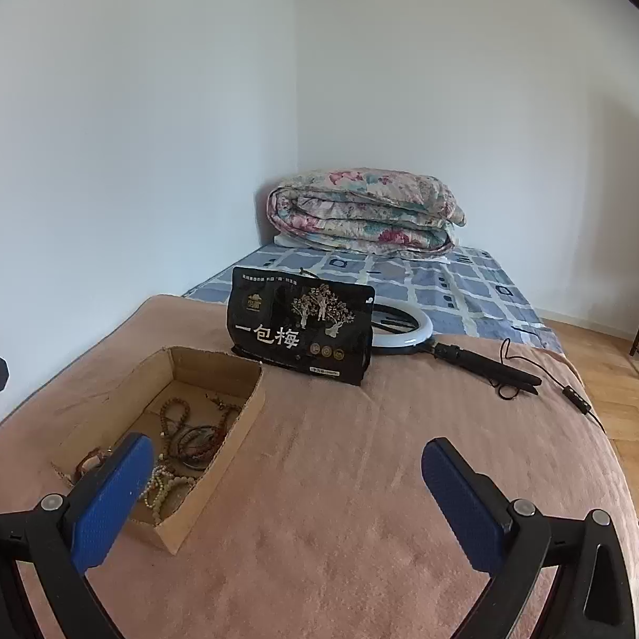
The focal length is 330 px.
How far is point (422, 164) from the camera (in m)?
1.326
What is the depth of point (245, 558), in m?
0.256
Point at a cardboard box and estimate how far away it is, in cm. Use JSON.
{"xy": [198, 377], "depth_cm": 47.4}
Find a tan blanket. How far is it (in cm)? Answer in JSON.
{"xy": [321, 549], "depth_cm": 26.3}
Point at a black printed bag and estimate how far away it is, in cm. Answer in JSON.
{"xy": [309, 325], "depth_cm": 49.5}
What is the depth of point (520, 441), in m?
0.352
